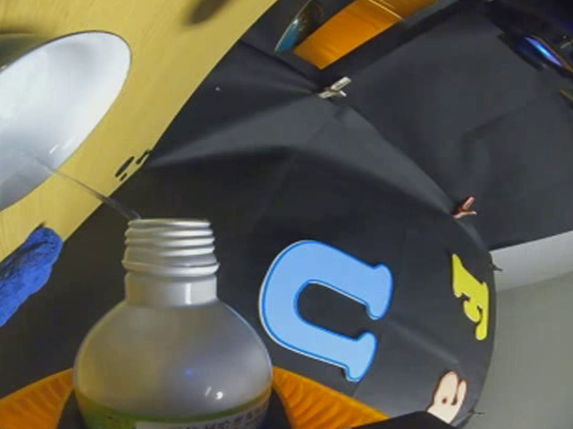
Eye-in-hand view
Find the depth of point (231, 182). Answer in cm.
approx. 59.7 cm
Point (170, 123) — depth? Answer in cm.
approx. 59.1 cm
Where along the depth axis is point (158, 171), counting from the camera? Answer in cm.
approx. 57.6 cm
